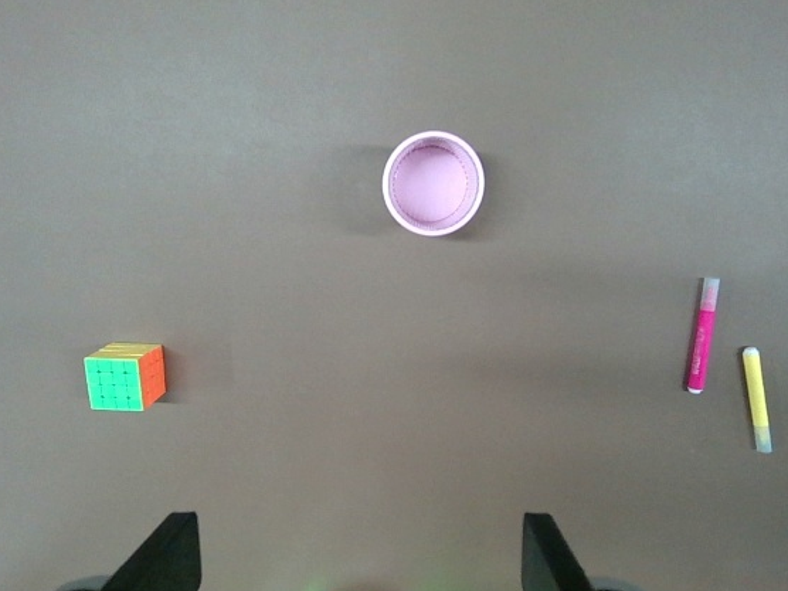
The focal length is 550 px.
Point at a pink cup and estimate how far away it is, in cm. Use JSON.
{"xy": [434, 179], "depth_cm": 56.0}
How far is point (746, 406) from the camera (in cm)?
62.7
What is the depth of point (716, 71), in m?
0.533
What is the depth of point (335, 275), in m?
0.602
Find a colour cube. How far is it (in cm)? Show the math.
Position in the image: (125, 373)
Endpoints: (125, 343), (125, 410)
Apparent span = 410 - 343 = 67 px
Physical span ~ 7.5 cm
Distance = focal length * physical span / apparent span = 550 * 7.5 / 67 = 61.6 cm
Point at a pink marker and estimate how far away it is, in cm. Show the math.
Position in the image: (710, 284)
Endpoints: (694, 393), (712, 278)
Apparent span = sqrt((712 - 694)**2 + (393 - 278)**2) = 116 px
Physical span ~ 13.0 cm
Distance = focal length * physical span / apparent span = 550 * 13.0 / 116 = 61.6 cm
